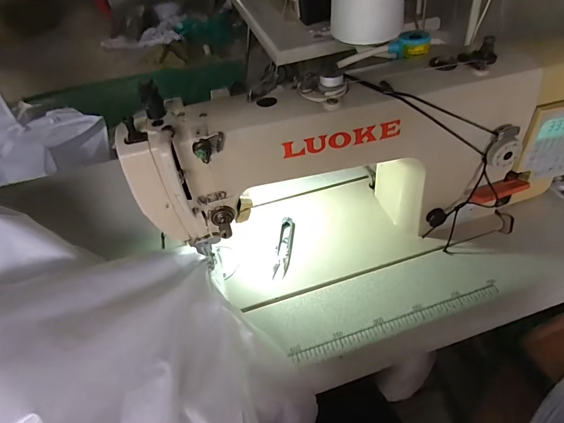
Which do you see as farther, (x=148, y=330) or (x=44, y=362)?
(x=148, y=330)

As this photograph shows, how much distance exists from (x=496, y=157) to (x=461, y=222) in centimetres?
12.5

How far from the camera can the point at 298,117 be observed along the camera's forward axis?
14.35 inches

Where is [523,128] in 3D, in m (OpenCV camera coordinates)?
(0.289, -0.100, 0.425)

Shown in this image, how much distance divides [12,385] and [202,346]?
6.40 inches

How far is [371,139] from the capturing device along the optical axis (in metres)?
0.389

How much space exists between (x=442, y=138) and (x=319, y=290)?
238mm

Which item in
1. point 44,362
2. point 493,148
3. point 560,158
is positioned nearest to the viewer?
point 44,362

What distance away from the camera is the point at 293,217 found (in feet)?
1.850

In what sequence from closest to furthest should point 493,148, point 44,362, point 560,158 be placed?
point 44,362, point 493,148, point 560,158

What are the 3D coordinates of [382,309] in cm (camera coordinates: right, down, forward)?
(12.2, 11.8, 44.2)

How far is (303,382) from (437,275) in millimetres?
213

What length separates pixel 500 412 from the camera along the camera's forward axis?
751 millimetres

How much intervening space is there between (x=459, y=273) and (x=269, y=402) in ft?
0.914

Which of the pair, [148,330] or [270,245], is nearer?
[148,330]

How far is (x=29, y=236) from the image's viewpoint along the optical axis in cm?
53.2

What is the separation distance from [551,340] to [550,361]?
0.037 meters

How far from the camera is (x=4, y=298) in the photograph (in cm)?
42.5

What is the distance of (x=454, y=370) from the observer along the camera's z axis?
3.220 ft

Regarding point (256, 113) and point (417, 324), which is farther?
point (417, 324)

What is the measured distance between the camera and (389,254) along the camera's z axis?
0.500 meters

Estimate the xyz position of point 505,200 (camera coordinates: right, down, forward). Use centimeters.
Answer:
(33.2, -1.6, 52.9)

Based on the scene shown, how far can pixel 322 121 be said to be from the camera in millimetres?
370
